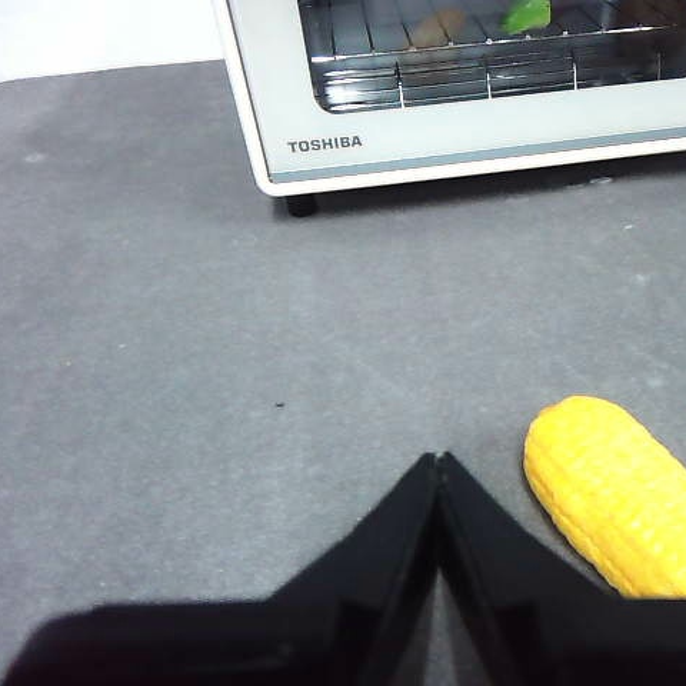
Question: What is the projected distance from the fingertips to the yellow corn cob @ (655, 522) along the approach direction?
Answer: 5.4 cm

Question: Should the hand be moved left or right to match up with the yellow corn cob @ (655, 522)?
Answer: right

